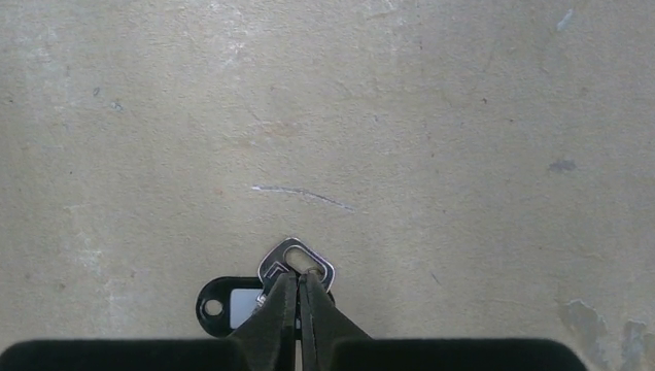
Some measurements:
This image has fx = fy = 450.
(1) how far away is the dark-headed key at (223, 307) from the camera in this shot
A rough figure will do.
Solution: 0.15 m.
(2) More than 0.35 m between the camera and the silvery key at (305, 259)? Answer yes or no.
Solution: No.
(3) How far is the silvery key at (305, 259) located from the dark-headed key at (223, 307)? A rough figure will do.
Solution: 0.03 m.
